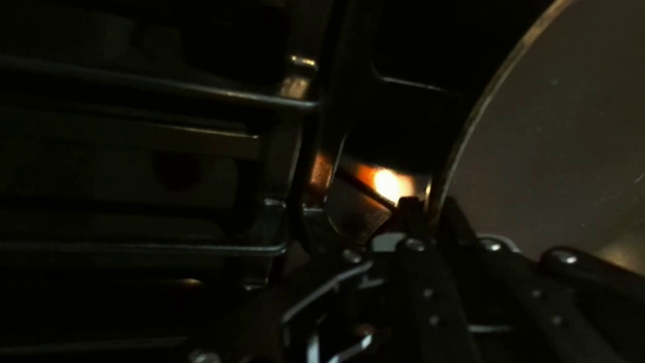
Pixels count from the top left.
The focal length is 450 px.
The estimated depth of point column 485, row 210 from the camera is 19.9 cm.
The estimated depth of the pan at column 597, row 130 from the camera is 19.2 cm.
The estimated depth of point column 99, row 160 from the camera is 18.6 cm.
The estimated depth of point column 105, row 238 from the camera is 17.0 cm.
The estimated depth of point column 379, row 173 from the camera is 22.2 cm.
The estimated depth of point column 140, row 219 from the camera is 20.4 cm.
